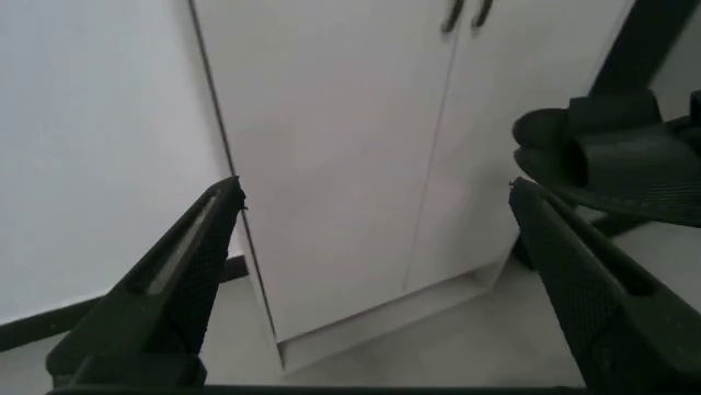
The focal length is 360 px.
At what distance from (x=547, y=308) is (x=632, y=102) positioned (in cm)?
65.8

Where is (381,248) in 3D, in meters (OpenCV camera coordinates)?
(0.046, 0.066, 0.500)

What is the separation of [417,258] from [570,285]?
0.477 m

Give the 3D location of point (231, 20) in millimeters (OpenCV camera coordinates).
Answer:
(-81, -126, 247)

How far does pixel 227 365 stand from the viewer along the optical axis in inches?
25.99

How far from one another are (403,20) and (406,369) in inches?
23.88

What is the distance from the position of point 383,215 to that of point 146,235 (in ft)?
1.390

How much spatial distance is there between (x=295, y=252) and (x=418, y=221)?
0.181 m

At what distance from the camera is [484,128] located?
44.4 centimetres

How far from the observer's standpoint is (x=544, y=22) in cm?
39.0

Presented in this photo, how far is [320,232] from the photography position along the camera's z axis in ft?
1.380

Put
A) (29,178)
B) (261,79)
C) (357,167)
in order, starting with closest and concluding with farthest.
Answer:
1. (261,79)
2. (357,167)
3. (29,178)

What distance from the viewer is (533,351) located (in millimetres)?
716

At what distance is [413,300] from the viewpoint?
0.760 metres

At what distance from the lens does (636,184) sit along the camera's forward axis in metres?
0.216

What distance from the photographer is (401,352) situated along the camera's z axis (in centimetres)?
69.9

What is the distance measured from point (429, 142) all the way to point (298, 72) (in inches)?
7.27

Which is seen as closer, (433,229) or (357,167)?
(357,167)

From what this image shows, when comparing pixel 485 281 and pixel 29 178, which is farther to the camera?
pixel 485 281

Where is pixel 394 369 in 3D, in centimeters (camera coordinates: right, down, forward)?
(8.8, 31.9, 67.6)

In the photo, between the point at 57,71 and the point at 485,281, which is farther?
the point at 485,281

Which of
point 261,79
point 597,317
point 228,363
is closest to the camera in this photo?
point 597,317

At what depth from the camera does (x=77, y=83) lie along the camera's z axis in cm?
44.4
